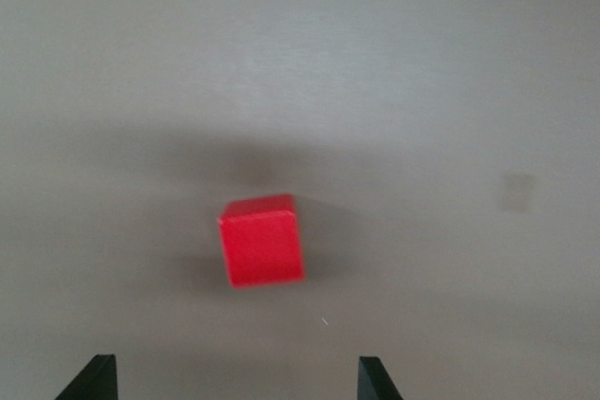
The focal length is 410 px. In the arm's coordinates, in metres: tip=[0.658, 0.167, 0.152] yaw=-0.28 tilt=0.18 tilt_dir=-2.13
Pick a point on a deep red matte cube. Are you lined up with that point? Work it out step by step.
Deep red matte cube: pixel (259, 226)
Where the gripper would land: (256, 267)
Offset right in the image ≈ 0.002 m
Offset up in the image ≈ 0.028 m
Image right, in the arm's axes = (cos(yaw), sin(yaw)) = (cos(-0.28), sin(-0.28)) = (0.961, -0.276)
Image up, in the arm's axes = (-sin(yaw), cos(yaw)) = (0.276, 0.961)
Move = offset right × image right + offset up × image up = 0.002 × (0.961, -0.276) + 0.028 × (0.276, 0.961) = (0.010, 0.026) m
Goal = tip + move = (0.658, 0.167) + (0.010, 0.026) = (0.668, 0.193) m
Length of the move = √(0.010² + 0.026²) = 0.028 m
Lined up (within 0.02 m)? 0.028 ≥ 0.02, so no
